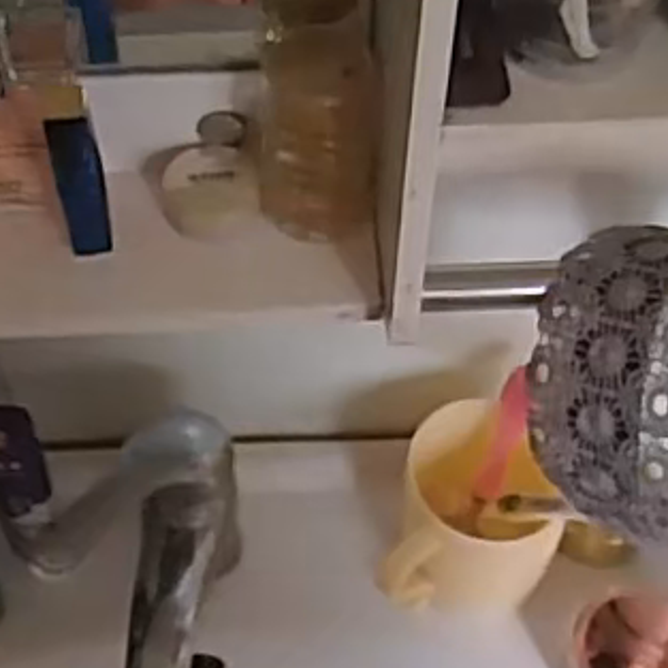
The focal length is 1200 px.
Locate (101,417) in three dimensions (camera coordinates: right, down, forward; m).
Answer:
(-0.129, 0.045, 0.666)

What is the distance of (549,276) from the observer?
465 mm

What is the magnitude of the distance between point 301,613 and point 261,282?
0.987 ft

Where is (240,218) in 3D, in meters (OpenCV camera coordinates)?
(-0.039, -0.048, 0.495)

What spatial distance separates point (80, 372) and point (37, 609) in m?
0.15

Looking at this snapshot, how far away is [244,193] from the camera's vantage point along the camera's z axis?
49.4cm

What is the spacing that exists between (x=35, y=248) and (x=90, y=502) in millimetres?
140

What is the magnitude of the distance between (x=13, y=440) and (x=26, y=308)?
10.0cm

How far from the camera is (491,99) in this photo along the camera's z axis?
37.8 centimetres

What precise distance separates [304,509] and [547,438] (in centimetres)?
29.2

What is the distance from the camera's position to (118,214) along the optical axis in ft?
1.62

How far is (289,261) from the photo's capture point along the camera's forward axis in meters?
0.50

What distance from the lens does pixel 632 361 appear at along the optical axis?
1.442 feet

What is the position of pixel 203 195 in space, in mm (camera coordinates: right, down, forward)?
(-54, -58, 493)

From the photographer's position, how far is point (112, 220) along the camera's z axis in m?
0.49

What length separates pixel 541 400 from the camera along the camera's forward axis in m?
0.46

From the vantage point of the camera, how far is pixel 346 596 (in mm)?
726

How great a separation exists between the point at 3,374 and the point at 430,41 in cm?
38.2
